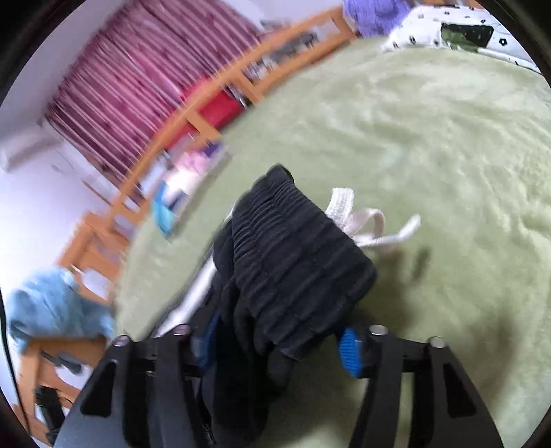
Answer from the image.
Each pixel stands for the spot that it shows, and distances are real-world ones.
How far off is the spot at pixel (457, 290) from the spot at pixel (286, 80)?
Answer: 41.5 inches
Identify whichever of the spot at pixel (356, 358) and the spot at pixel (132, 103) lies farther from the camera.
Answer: the spot at pixel (132, 103)
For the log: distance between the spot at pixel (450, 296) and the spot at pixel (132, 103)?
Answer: 103.4 inches
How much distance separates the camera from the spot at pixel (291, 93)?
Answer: 27.0 inches
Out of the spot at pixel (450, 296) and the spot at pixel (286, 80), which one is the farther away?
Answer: the spot at pixel (286, 80)
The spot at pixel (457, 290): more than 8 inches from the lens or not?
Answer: no
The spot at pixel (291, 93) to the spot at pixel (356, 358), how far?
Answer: 33.7 inches
